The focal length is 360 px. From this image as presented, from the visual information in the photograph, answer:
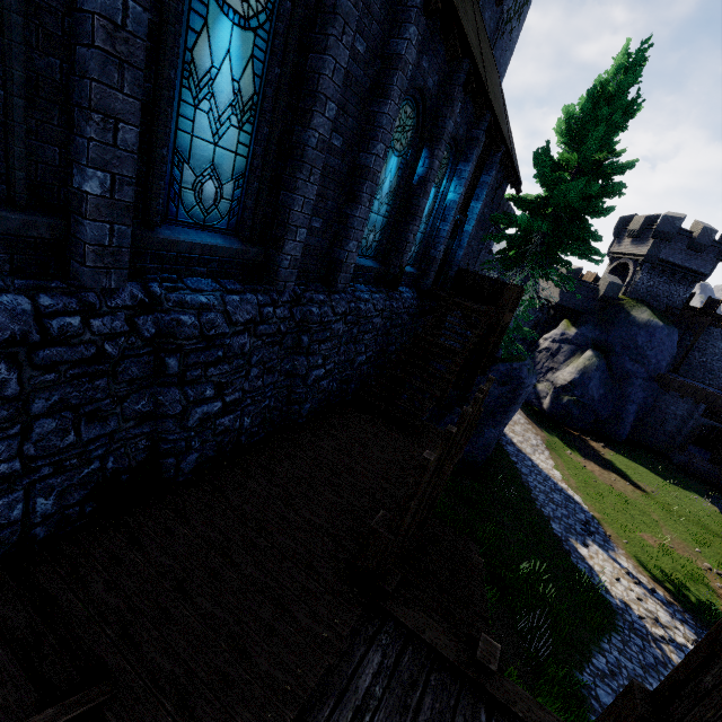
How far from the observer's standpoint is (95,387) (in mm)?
4207

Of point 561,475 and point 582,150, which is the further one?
point 561,475

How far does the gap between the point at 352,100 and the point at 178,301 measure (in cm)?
493

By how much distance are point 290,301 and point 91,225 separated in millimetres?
3666

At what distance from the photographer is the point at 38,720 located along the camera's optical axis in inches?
105

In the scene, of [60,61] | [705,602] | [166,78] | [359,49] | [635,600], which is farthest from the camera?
[705,602]

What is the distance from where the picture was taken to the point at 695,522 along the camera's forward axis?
20.2m

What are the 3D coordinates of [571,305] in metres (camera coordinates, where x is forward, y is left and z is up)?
(32.66, -19.03, 5.05)

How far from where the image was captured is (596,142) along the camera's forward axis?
14273mm

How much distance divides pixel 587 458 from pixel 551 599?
49.6 ft

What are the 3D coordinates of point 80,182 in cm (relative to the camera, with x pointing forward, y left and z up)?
(358, 278, 177)

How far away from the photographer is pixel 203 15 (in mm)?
4156

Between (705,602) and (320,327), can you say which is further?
(705,602)

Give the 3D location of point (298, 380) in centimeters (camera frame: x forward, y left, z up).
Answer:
(777, 135, -42)

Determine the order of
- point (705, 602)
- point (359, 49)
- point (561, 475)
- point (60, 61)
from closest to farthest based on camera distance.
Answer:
point (60, 61), point (359, 49), point (705, 602), point (561, 475)

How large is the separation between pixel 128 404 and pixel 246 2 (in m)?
5.25

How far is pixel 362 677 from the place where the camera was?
13.0 ft

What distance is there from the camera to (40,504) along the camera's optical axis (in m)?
3.99

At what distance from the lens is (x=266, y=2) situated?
15.4 feet

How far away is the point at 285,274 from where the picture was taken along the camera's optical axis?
6457 millimetres

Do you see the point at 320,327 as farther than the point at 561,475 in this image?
No

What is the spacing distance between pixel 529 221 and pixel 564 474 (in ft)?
47.6

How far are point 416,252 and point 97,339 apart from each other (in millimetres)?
10278
